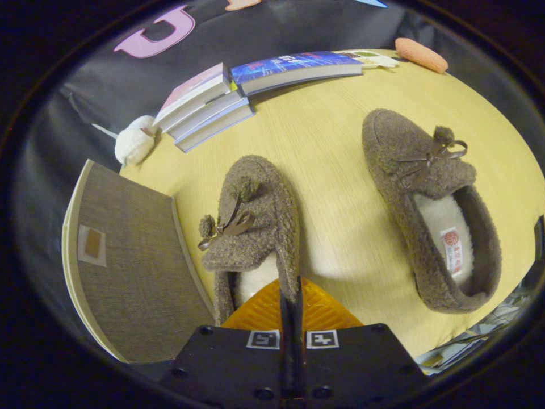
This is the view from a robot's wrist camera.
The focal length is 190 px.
> I'd like the distance from the camera to the surface at (371, 260). Use inches. Answer in a sentence.
In camera coordinates, the surface at (371, 260) has a depth of 6.5 inches.
> Which is the more faraway one, the surface at (399, 254) or the surface at (421, 117)? Answer in a sentence.
Between the surface at (421, 117) and the surface at (399, 254), the one that lies farther from the camera is the surface at (421, 117).
> Estimate the real-world distance between the surface at (421, 117) and the surface at (371, 260). Use inches. Answer in a sentence.
A string stretched from the surface at (421, 117) to the surface at (371, 260) would measure 10.6 inches.
> Looking at this photo, what's the depth of the surface at (309, 260), in inches? Answer in a sentence.
In this image, the depth of the surface at (309, 260) is roughly 7.4 inches.
> If you stretched a string from the surface at (198, 282) straight to the surface at (309, 260), how long would it be, in inches? Answer in a sentence.
The vector from the surface at (198, 282) to the surface at (309, 260) has a length of 6.1 inches.
